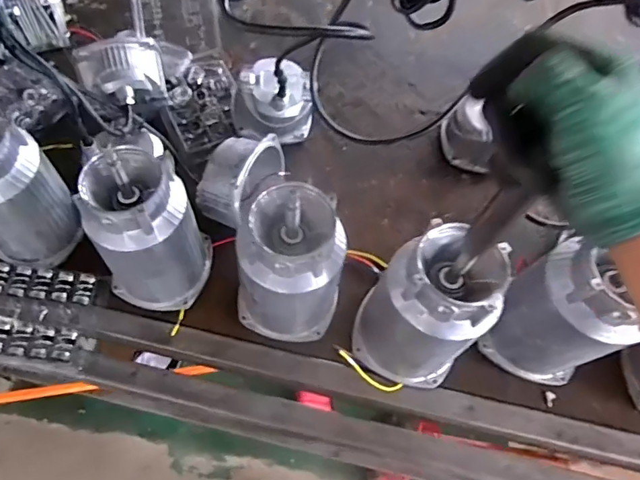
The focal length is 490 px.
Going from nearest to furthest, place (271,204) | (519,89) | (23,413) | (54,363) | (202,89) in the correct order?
(519,89)
(271,204)
(54,363)
(202,89)
(23,413)

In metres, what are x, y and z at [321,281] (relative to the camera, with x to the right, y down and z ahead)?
(-0.001, 0.044, 0.521)

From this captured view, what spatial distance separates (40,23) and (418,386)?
3.030 feet

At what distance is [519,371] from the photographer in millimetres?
654

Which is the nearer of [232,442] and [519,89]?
[519,89]

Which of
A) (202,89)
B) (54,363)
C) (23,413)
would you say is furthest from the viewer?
(23,413)

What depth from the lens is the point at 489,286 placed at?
1.655ft

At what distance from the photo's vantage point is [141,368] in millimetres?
625

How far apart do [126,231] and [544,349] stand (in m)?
0.506

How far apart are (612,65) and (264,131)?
0.548 meters

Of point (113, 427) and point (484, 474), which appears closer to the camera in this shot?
point (484, 474)

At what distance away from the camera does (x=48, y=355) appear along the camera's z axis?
586mm

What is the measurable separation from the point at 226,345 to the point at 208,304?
0.063 meters

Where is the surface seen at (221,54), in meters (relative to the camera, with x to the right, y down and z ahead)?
(-0.183, -0.338, 0.888)

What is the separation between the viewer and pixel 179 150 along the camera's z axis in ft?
2.540

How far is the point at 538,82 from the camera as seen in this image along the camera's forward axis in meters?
0.302

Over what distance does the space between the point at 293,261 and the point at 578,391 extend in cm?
43.3

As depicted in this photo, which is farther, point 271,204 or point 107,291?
point 107,291

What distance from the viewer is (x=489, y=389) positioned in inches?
27.53

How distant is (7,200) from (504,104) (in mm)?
526

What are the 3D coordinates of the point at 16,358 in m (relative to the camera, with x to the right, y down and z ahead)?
(-0.394, 0.154, 0.593)

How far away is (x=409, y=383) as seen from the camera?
2.090 ft

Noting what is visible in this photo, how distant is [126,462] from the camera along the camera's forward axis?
1275mm
